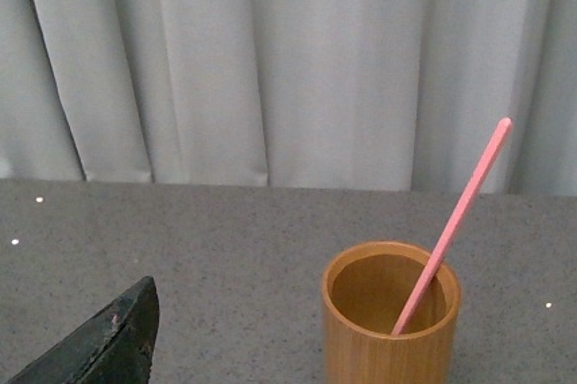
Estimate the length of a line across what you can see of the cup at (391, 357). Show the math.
Actual size ≈ 7.3 cm
Edge pixels: (325, 357), (449, 357)
Size in pixels = 449 - 325 = 124 px
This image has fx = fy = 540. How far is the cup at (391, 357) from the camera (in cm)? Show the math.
Depth = focal length * actual size / size in pixels = 540 * 7.3 / 124 = 31.8 cm
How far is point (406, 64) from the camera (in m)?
0.564
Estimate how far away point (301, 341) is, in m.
0.442
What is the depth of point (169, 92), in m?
0.602
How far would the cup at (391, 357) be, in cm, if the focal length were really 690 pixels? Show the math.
Depth = focal length * actual size / size in pixels = 690 * 7.3 / 124 = 40.6 cm
